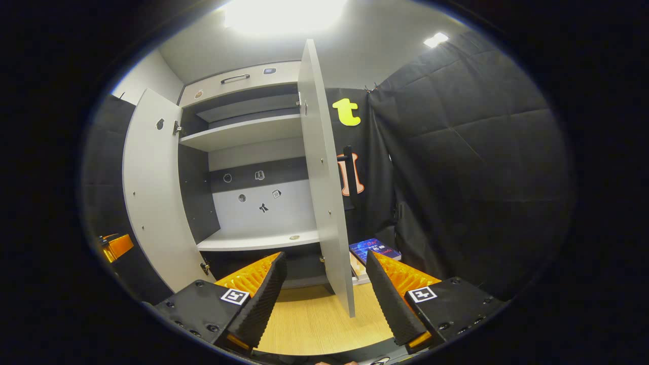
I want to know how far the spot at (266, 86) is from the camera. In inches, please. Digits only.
16.8
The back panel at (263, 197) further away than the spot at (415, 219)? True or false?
False.
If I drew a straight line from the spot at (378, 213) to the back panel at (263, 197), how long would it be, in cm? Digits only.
81.8
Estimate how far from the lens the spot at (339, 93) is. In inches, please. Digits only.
43.3
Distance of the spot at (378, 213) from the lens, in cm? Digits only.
113.0
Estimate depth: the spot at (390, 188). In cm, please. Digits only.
111.6
